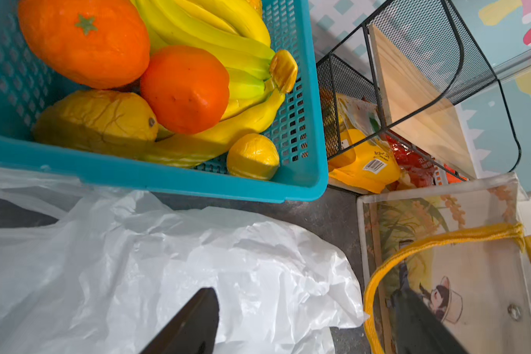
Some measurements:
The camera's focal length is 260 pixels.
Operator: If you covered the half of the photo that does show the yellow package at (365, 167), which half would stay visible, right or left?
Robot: Left
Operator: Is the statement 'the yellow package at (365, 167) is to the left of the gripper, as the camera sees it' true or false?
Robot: False
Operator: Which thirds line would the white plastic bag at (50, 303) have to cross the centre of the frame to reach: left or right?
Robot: Right
